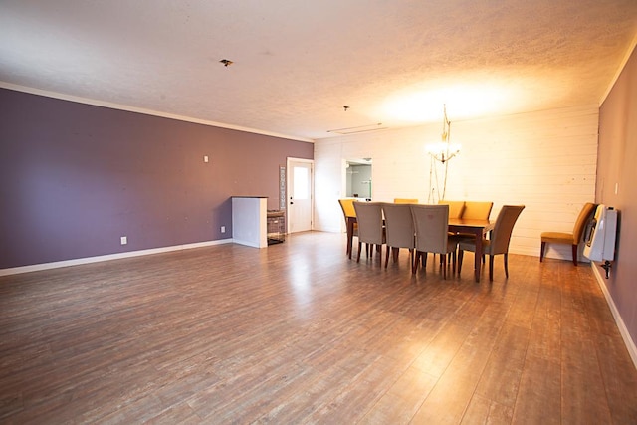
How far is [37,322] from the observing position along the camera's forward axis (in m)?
2.74

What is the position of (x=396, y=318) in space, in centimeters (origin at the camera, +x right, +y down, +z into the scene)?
(71, 97, 284)

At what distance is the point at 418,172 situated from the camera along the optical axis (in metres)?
6.87

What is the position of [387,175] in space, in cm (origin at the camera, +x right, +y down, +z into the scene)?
(162, -86, 735)

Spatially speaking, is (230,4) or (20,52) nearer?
(230,4)

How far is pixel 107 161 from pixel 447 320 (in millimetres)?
5375

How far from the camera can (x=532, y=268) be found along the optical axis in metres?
4.70

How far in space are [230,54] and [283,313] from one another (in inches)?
101

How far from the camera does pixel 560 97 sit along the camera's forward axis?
4.57 metres

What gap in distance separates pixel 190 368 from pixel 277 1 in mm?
2590

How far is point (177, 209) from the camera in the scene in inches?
235

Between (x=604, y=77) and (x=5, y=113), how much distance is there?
7520mm

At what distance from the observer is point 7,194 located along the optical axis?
4164 millimetres

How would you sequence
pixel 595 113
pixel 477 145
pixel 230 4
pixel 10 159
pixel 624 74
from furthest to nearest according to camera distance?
pixel 477 145
pixel 595 113
pixel 10 159
pixel 624 74
pixel 230 4

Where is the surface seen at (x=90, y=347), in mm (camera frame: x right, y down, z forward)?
(-1700, 1008, 2332)

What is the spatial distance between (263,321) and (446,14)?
2.90 m

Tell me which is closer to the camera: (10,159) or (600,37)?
(600,37)

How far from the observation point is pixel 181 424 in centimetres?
156

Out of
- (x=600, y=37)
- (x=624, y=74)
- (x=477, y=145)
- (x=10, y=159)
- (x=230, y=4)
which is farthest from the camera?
(x=477, y=145)

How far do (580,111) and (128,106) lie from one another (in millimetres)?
7386

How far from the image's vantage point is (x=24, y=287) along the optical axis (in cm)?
371

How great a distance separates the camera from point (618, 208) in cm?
307

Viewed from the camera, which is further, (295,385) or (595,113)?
(595,113)
